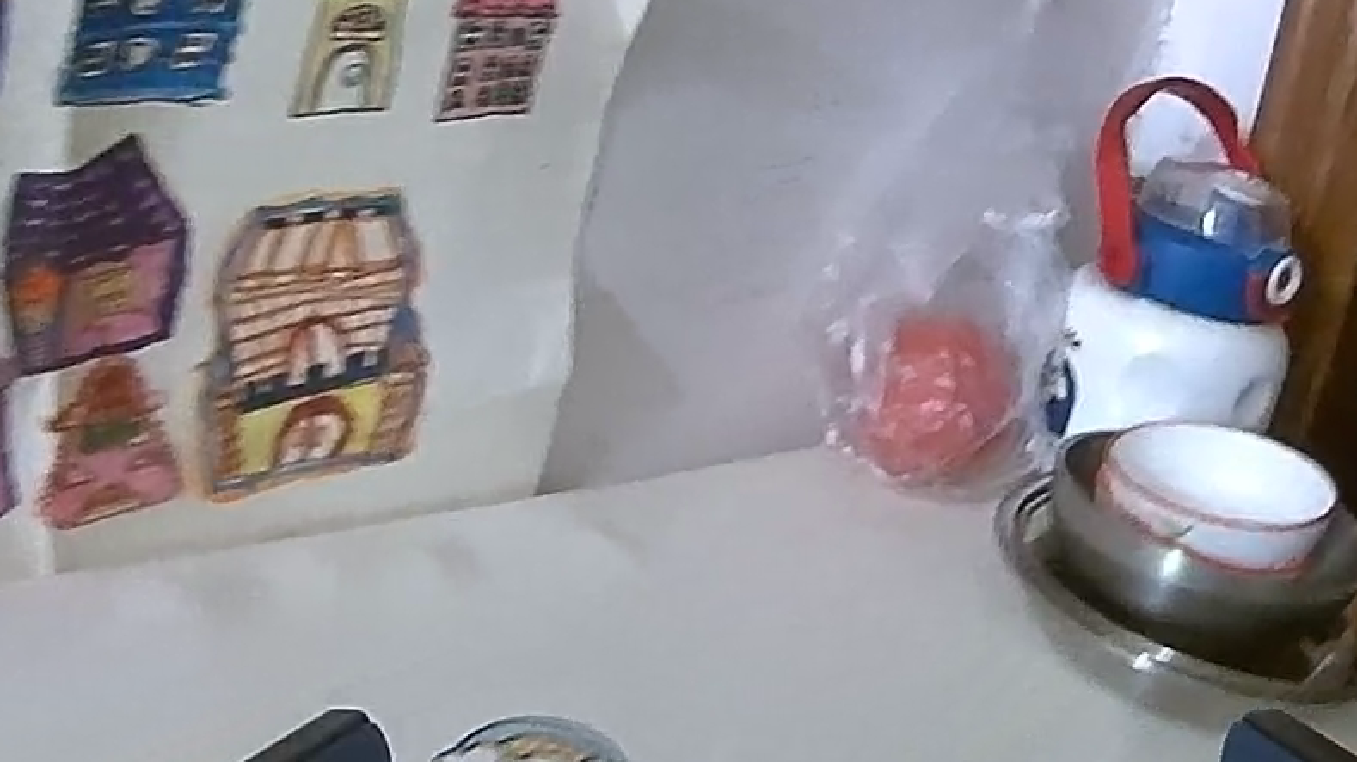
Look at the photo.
1. Any idea how wide the red ball @ (948,387) is in mm?
58
2. Is the red ball @ (948,387) nearer the camera than the white bowl @ (1235,497), or is it the reverse?
white bowl
3. How far is the steel bowl @ (1149,582) from me, looking through this camera in mm?
427
4. please estimate depth for the red handle
I need it in mm.
579
